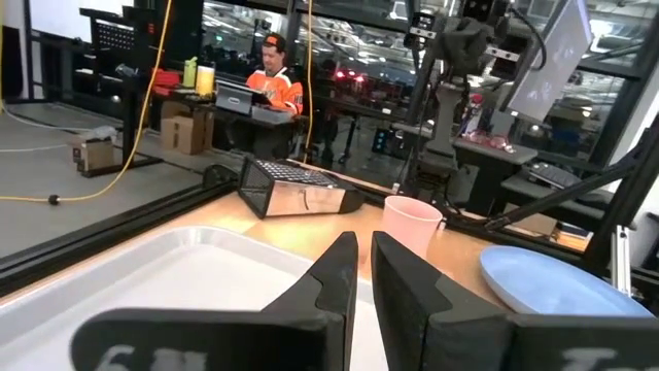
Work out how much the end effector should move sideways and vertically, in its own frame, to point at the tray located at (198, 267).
172mm left / 169mm down
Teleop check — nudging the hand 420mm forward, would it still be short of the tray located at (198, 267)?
no
